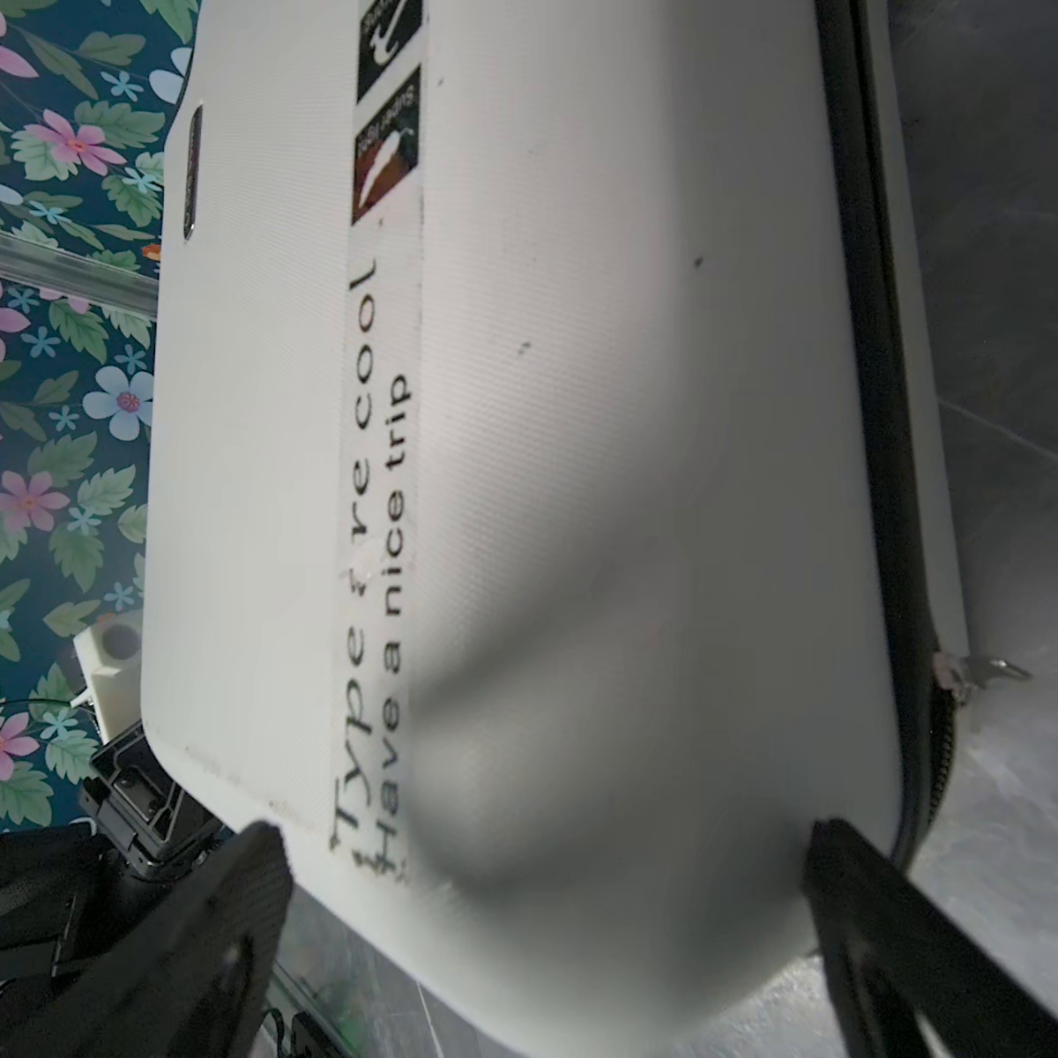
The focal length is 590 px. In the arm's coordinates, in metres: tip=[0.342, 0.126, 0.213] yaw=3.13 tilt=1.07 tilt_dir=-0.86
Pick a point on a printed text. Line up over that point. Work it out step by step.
Printed text: at (381, 588)
Spot straight below the gripper: (531, 849)
Error right in the picture ≈ -0.024 m
Error up in the picture ≈ 0.040 m
Picture right, in the arm's axes = (cos(yaw), sin(yaw)) = (cos(3.13), sin(3.13)) = (-1.000, 0.012)
Picture up, in the arm's axes = (-sin(yaw), cos(yaw)) = (-0.012, -1.000)
Move = error right · picture right + error up · picture up = -0.024 · (-1.000, 0.012) + 0.040 · (-0.012, -1.000) = (0.024, -0.040) m
Goal = tip + move = (0.342, 0.126) + (0.024, -0.040) = (0.366, 0.086) m
Distance to move = √(0.024² + (-0.040)²) = 0.047 m
Lined up to begin with (within 0.02 m)? 0.047 ≥ 0.02, so no
